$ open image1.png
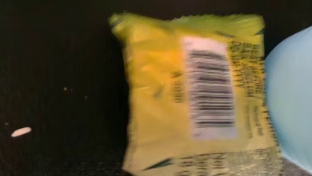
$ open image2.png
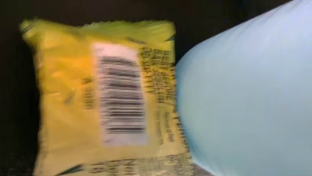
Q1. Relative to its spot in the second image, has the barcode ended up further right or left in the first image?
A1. right

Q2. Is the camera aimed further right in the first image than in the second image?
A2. no

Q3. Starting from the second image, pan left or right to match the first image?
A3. left

